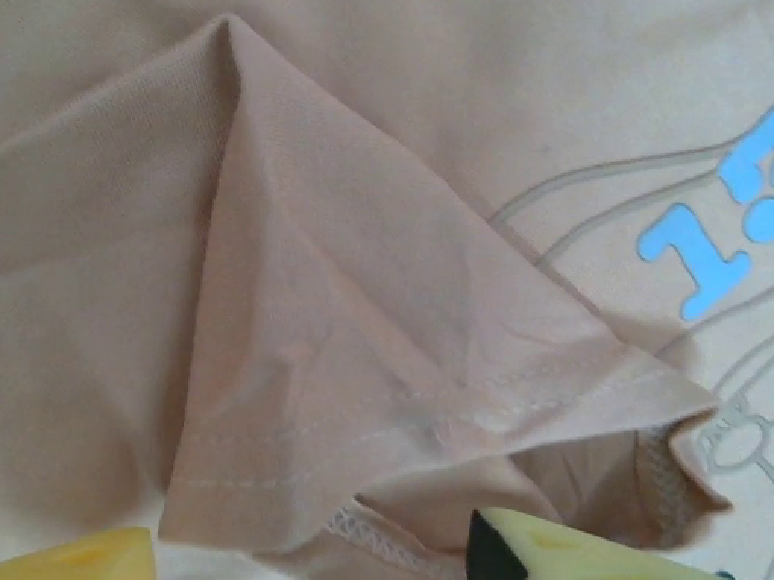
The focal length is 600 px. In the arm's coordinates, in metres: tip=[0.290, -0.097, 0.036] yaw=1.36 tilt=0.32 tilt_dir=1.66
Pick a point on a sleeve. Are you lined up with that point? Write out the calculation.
Sleeve: pixel (340, 349)
Where the gripper would land: (295, 510)
Gap right in the image ≈ 0.012 m
Gap up in the image ≈ 0.024 m
Image right, in the arm's axes = (cos(yaw), sin(yaw)) = (cos(1.36), sin(1.36)) = (0.209, 0.978)
Image up, in the arm's axes = (-sin(yaw), cos(yaw)) = (-0.978, 0.209)
Move = gap right · image right + gap up · image up = 0.012 · (0.209, 0.978) + 0.024 · (-0.978, 0.209) = (-0.021, 0.017) m
Target = tip + move = (0.290, -0.097) + (-0.021, 0.017) = (0.269, -0.080) m
Length of the move = √((-0.021)² + 0.017²) = 0.027 m
Lined up (within 0.02 m)? 0.027 ≥ 0.02, so no
